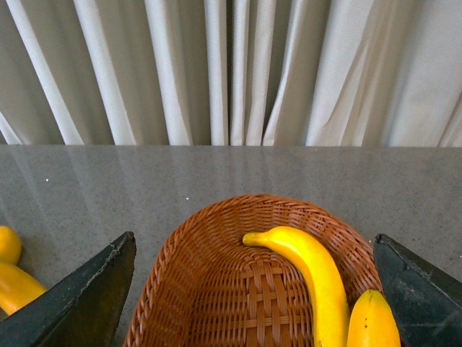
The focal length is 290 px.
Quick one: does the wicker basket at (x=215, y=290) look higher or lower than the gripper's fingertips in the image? Lower.
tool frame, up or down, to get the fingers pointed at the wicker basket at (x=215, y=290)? Down.
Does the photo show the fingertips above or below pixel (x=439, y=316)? Above.
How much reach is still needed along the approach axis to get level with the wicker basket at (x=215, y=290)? Approx. 0.150 metres.
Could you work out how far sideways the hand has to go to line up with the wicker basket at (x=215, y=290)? Left by 0.027 metres.
